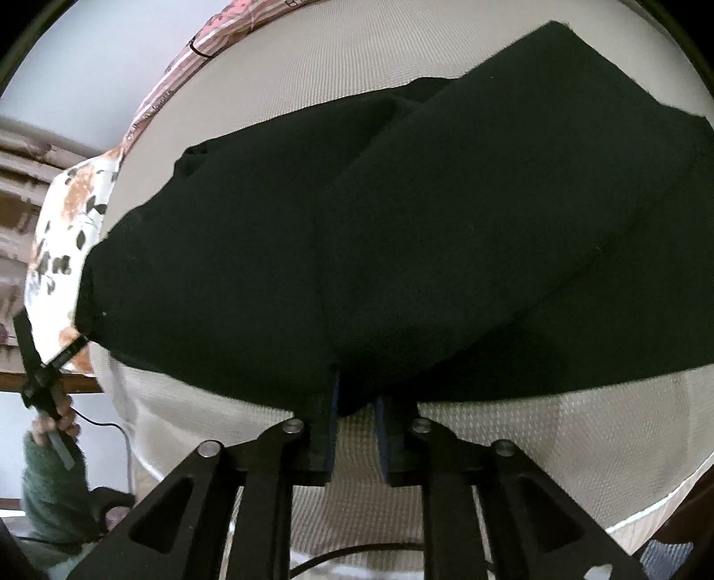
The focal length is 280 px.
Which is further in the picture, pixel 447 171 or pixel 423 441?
pixel 447 171

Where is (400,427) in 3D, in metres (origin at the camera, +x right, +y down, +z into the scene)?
(0.014, 0.040, 0.081)

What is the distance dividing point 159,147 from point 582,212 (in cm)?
53.4

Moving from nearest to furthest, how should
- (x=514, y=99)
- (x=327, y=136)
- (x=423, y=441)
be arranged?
1. (x=423, y=441)
2. (x=514, y=99)
3. (x=327, y=136)

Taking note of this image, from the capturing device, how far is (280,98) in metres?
0.195

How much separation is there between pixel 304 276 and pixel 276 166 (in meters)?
0.081

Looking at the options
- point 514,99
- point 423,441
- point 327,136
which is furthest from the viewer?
point 327,136

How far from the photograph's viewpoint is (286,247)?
6.05 inches

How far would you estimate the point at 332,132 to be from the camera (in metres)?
0.148

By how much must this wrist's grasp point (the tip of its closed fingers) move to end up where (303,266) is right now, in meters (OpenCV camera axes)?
(-0.030, -0.057, 0.019)

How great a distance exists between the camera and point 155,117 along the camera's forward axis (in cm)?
38.9

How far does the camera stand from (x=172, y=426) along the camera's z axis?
203 millimetres

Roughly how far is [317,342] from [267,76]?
29.0cm

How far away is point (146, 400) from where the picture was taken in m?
0.232

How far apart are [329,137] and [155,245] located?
0.520 feet

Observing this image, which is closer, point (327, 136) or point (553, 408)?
point (553, 408)

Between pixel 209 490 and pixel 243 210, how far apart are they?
16.2 cm

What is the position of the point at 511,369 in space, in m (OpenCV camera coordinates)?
(0.064, 0.027, 0.098)

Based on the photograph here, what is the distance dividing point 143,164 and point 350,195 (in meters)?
0.485

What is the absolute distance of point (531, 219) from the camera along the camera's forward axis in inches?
3.78

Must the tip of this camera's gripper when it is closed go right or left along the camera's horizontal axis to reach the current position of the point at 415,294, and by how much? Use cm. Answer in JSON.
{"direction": "right", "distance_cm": 2.5}

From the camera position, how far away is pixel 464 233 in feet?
0.362

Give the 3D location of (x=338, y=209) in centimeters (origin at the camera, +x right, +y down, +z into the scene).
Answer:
(-0.9, -5.0, 14.1)

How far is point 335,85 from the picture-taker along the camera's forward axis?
170mm

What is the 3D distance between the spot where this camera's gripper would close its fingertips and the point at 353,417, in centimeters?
2.0

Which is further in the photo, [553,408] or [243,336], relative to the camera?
[243,336]

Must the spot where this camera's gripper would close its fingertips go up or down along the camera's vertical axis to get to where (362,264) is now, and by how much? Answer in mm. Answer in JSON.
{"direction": "up", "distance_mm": 55}
